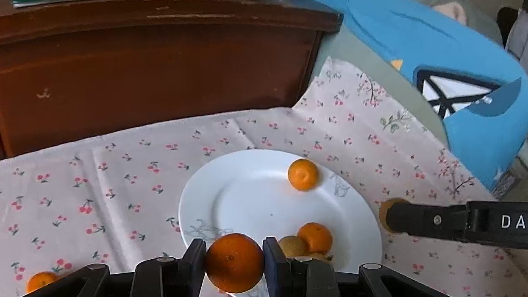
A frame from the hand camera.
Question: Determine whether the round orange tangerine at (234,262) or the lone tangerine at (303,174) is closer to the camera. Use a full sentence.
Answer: Of the round orange tangerine at (234,262) and the lone tangerine at (303,174), the lower depth value goes to the round orange tangerine.

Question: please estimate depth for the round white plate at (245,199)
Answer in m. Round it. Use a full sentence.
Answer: From the lens, the round white plate at (245,199) is about 0.33 m away.

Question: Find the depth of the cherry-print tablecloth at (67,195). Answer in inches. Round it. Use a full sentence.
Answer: The distance from the camera to the cherry-print tablecloth at (67,195) is 11 in.

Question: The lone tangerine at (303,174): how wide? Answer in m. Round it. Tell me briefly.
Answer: In reality, the lone tangerine at (303,174) is 0.03 m wide.

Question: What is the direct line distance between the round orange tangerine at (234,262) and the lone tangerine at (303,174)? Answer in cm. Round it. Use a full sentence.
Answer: In the real scene, the round orange tangerine at (234,262) and the lone tangerine at (303,174) are separated by 22 cm, point to point.

